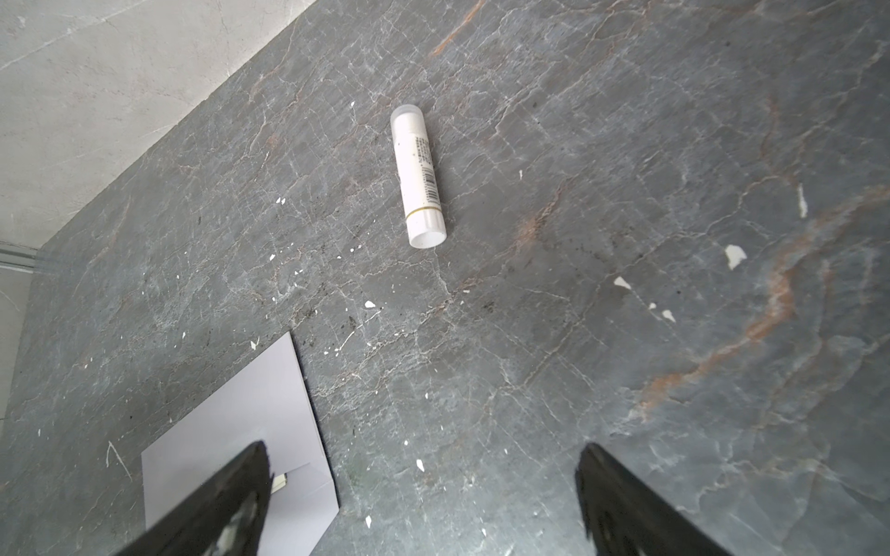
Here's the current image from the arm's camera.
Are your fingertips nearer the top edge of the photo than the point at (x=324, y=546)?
yes
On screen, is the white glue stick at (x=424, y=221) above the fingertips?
yes
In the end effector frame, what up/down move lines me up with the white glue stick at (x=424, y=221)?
up: 29mm
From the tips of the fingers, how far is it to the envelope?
217mm
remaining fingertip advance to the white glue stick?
131mm
